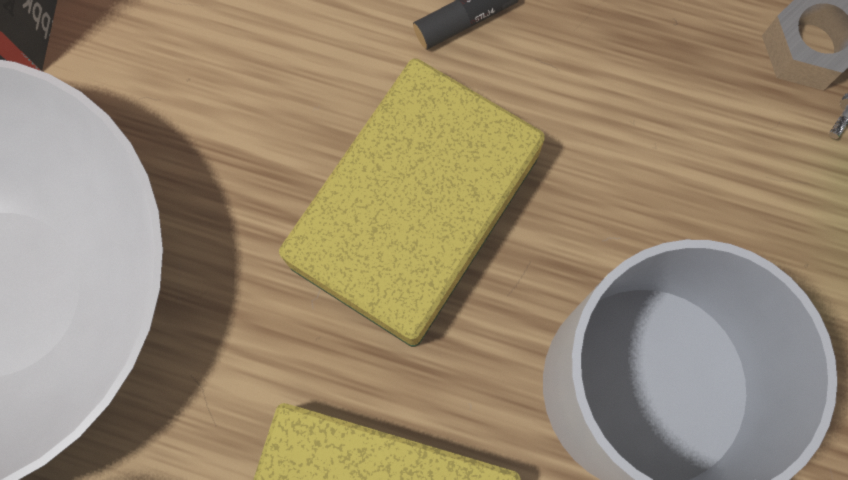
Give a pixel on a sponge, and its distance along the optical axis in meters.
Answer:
(413, 201), 0.377 meters

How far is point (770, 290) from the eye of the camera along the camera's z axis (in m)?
0.324

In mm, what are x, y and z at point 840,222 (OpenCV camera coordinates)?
(188, -8, 404)

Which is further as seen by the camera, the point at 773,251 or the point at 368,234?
the point at 773,251

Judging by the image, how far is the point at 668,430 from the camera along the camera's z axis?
38.0 cm

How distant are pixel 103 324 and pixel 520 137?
0.649 ft

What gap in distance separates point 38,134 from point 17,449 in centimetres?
13.5

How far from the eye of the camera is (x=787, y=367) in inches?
13.31

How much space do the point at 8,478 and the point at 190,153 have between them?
0.161 metres

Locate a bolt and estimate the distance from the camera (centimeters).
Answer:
[841, 119], 40.8 centimeters

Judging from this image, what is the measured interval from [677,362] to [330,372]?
5.93 inches

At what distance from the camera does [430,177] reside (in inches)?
14.94

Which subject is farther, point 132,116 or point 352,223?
point 132,116

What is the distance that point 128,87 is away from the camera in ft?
1.392

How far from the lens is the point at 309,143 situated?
1.366 feet

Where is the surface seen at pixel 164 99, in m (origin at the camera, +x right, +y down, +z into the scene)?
(-0.123, -0.066, 0.423)

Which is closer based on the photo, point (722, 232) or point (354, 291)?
point (354, 291)

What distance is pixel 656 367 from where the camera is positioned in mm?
386

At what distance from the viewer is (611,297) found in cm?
39.4
